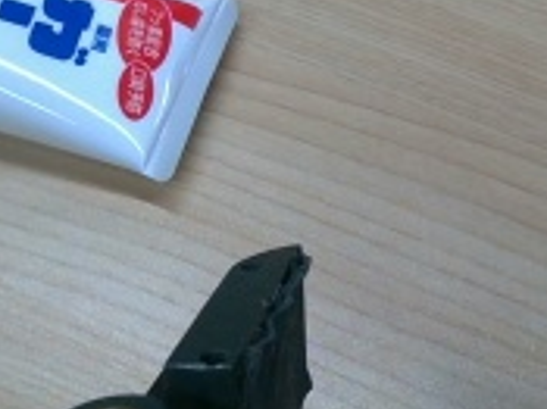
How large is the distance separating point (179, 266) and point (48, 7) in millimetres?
71

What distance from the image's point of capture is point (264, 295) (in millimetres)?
84

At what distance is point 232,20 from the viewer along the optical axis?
194 mm

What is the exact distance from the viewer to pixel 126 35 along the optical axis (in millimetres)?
175

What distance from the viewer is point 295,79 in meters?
0.186

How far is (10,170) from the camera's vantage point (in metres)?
0.181

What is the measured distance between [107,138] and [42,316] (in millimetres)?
42

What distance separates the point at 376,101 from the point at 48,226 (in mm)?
85

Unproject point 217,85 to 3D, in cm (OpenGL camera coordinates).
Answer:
(-1.4, 3.1, -18.8)

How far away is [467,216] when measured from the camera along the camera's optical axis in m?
0.156

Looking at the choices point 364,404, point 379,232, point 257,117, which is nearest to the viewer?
point 364,404

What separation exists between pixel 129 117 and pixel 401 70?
7.1cm

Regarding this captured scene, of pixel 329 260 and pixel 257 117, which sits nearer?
pixel 329 260

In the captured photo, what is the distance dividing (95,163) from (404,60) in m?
0.084

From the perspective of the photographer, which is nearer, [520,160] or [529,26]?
[520,160]

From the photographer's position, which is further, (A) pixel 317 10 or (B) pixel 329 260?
(A) pixel 317 10

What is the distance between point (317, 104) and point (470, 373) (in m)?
0.081

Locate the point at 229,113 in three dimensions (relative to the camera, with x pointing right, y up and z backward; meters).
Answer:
(-0.010, 0.023, -0.182)

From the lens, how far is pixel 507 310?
14.1 centimetres

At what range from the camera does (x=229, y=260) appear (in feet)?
0.519

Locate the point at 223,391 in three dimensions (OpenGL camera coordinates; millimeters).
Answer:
(-5, -19, -68)

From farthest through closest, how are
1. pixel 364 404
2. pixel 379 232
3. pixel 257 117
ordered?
pixel 257 117 → pixel 379 232 → pixel 364 404

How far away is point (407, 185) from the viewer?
0.163 metres
